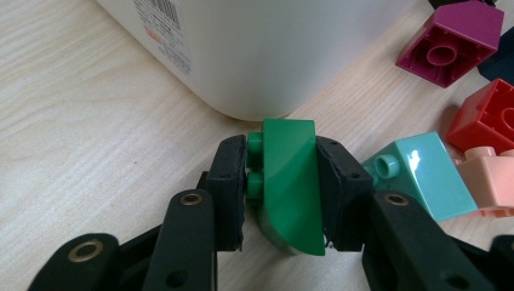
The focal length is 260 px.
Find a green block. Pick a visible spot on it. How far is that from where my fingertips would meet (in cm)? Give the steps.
Where the fingertips would meet: at (279, 163), depth ≈ 11.4 cm
Green block: at (290, 216), depth ≈ 8.2 cm
Forward = object depth - fingertip depth = 8.2 - 11.4 = -3.2 cm
Right of the fingertips ≈ 0.1 cm
Down from the fingertips ≈ 1.5 cm
Distance = √(forward² + right² + down²) = √((-3.2)² + 0.1² + 1.5²) = 3.5 cm
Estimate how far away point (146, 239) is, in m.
0.067
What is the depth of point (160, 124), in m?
0.128
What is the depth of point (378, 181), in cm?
10.4
